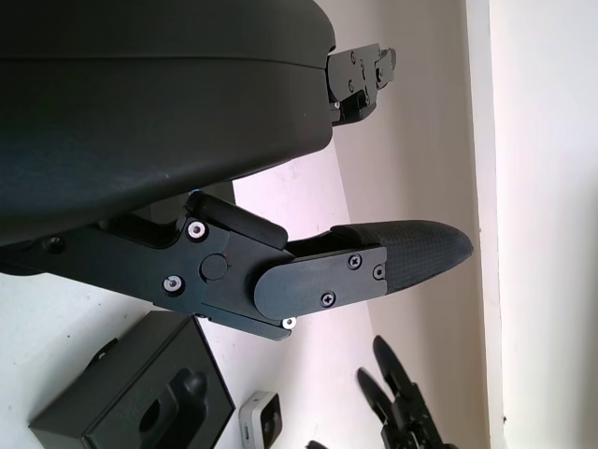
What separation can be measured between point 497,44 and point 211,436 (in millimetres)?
455

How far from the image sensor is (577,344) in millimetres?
492

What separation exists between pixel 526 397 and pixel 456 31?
0.52 metres

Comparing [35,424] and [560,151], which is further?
[560,151]

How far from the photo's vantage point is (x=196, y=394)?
181 millimetres

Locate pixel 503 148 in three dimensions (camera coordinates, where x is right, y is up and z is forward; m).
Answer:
(0.244, 0.087, 0.433)

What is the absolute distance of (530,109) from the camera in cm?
41.4

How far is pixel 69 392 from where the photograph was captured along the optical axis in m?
0.15

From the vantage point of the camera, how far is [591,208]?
0.43 m

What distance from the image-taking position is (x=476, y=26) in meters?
0.36

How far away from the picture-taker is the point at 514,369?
1.734 ft

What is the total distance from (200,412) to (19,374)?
0.263ft

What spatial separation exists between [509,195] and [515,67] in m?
0.15

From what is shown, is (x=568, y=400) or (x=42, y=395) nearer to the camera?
(x=42, y=395)

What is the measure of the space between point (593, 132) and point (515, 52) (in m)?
0.13

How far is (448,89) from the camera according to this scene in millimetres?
425

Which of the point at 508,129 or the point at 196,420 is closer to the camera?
the point at 196,420

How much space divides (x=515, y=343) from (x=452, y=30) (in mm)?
423

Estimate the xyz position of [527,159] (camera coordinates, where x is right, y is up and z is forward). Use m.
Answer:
(0.272, 0.073, 0.431)

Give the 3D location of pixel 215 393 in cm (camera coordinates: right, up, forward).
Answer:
(-4.3, -8.9, 18.8)

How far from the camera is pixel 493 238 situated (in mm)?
429
